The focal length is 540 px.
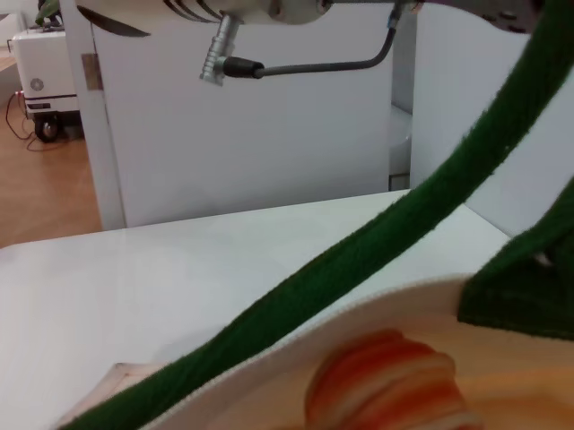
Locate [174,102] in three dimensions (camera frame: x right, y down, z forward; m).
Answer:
(-0.147, -0.141, 0.674)

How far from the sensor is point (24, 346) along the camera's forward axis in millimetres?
475

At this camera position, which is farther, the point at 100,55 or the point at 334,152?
the point at 334,152

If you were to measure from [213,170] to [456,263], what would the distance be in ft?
1.101

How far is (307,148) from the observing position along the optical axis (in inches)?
29.93

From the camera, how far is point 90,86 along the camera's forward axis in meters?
0.637

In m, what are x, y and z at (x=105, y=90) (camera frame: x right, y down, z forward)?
(-0.220, -0.147, 0.642)

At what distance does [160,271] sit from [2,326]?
0.509ft

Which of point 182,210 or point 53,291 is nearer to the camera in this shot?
point 53,291

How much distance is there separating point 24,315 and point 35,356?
0.073 metres

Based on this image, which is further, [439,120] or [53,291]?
[439,120]

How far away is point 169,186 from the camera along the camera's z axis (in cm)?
71.2

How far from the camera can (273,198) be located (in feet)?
2.528

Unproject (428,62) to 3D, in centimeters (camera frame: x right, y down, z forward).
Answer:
(19.0, -21.7, 76.7)

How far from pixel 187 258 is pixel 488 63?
415 millimetres

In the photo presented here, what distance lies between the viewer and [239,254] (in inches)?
24.20

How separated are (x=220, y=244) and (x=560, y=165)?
374 millimetres

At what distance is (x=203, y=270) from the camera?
58.6cm

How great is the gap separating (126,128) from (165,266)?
0.187 meters

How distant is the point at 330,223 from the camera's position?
681 mm

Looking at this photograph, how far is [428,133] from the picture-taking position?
79.9cm
